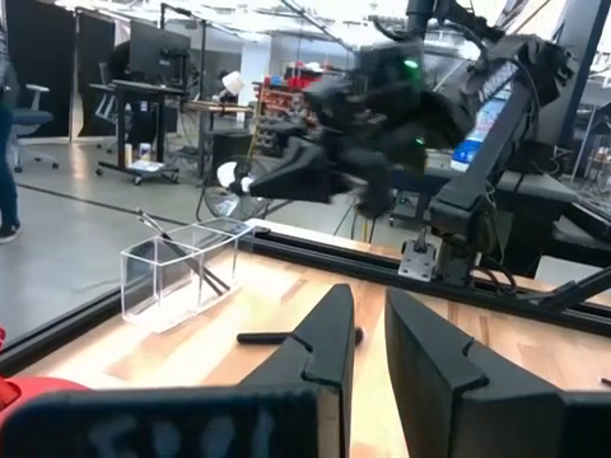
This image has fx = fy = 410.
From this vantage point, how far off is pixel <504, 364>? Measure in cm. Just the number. 6.4
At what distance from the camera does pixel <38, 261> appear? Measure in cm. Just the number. 234.4
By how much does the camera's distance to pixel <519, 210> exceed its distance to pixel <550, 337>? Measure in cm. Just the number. 31.7
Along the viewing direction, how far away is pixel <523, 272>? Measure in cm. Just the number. 87.2
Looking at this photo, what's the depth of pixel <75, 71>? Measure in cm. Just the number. 419.7
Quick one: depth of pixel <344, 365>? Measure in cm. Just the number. 6.8
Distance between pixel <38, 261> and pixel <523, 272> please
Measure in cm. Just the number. 243.2
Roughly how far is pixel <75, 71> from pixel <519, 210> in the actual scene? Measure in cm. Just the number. 456.3
